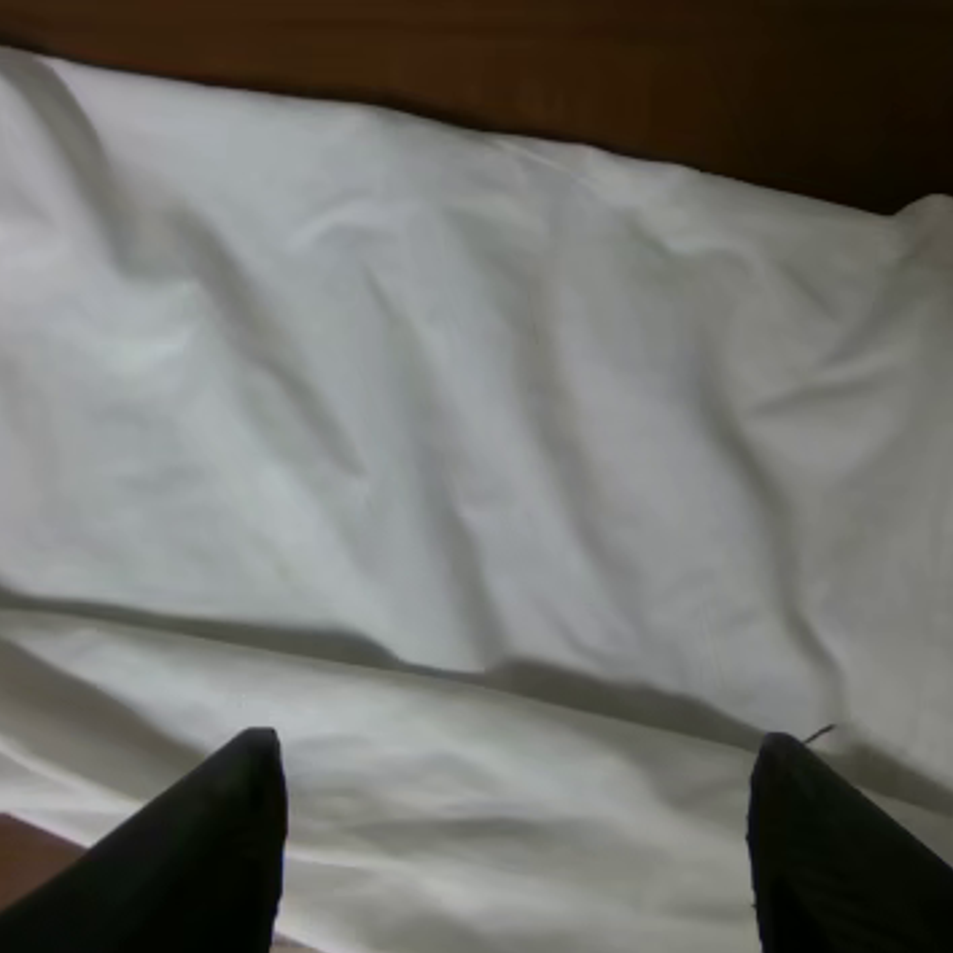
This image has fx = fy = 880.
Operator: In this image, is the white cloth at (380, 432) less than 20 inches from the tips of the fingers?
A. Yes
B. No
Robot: A.
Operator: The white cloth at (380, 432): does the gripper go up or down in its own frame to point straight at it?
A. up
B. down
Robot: B.
